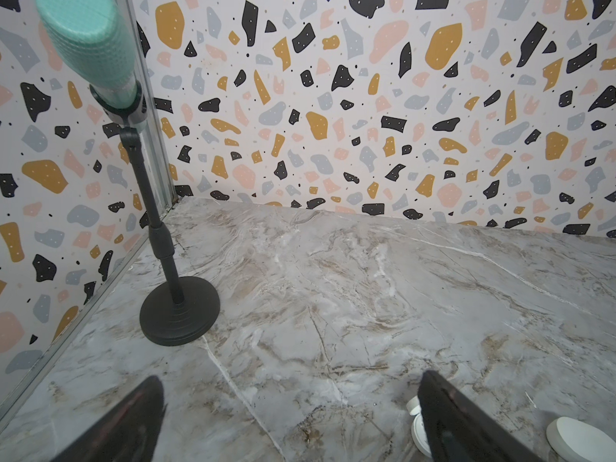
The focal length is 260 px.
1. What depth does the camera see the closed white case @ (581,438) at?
291 mm
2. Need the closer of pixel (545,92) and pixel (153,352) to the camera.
pixel (153,352)
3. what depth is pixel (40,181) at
344 mm
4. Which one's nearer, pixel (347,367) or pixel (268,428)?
pixel (268,428)
